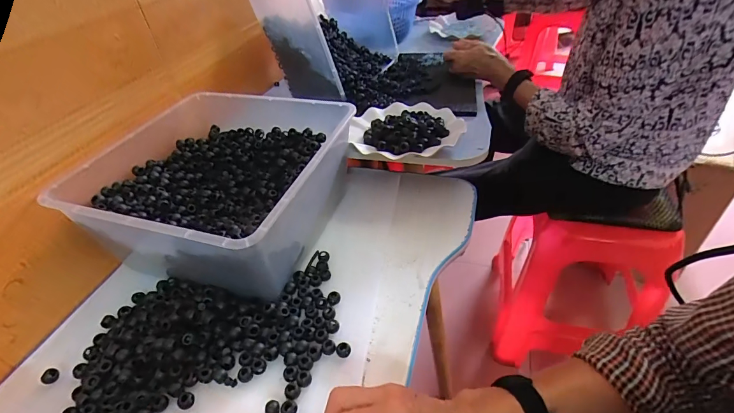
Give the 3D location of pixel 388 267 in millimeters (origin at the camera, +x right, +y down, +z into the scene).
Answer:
(29, 83, 516)

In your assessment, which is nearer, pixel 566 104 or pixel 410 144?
pixel 410 144

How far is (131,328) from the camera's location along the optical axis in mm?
427

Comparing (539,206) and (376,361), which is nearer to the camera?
(376,361)

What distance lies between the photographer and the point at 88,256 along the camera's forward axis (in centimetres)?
50.6

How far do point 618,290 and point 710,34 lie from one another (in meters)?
0.893

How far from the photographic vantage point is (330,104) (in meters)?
0.565

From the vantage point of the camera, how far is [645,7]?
1.618ft

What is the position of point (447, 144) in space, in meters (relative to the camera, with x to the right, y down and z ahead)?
(0.119, -0.091, 0.554)

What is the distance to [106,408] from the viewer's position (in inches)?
14.69

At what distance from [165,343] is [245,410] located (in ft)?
0.367

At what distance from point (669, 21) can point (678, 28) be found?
0.016 meters

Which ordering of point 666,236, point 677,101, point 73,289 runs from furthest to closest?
1. point 666,236
2. point 677,101
3. point 73,289

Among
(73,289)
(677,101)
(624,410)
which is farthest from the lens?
(677,101)

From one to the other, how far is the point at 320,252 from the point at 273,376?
0.571ft

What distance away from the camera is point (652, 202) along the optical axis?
733 millimetres

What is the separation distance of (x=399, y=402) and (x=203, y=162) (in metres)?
0.474

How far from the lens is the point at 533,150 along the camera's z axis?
75.8cm

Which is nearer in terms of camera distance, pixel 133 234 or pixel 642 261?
pixel 133 234

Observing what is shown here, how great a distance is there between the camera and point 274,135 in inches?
24.81

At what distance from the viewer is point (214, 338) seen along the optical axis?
418 mm

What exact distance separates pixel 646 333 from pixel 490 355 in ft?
2.686

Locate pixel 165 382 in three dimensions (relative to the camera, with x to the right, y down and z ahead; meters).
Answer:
(-0.207, 0.180, 0.387)
